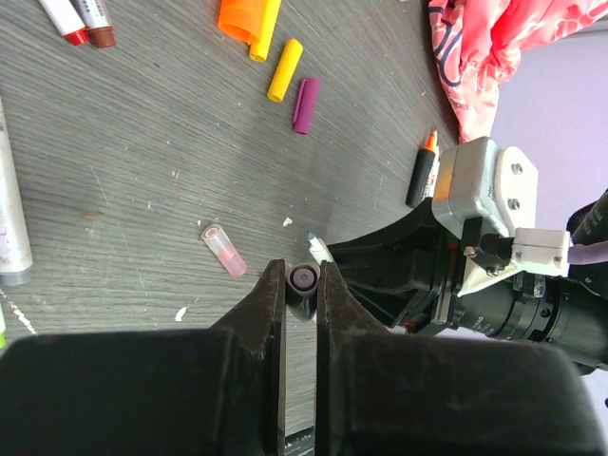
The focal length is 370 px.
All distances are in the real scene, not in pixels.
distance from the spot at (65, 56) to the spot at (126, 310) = 12 centimeters
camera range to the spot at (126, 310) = 20 centimeters
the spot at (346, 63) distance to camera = 31 centimeters
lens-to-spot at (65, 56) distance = 16 centimeters
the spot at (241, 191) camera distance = 25 centimeters
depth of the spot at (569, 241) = 14 centimeters
